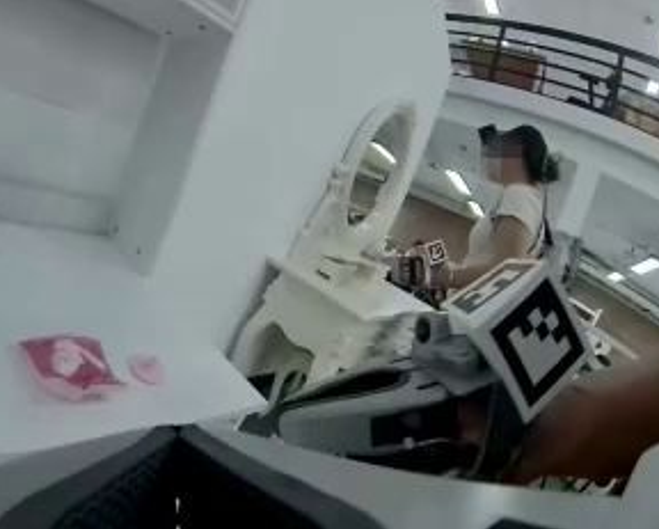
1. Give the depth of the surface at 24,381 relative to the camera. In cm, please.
23.9 centimeters.
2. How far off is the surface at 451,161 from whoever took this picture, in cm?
534.0 centimeters.
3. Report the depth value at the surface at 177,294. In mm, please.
1042 millimeters.
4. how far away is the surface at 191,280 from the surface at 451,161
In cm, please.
507.8 centimeters.
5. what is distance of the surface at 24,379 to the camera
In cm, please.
24.2 centimeters.
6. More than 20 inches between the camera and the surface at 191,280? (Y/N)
Y.
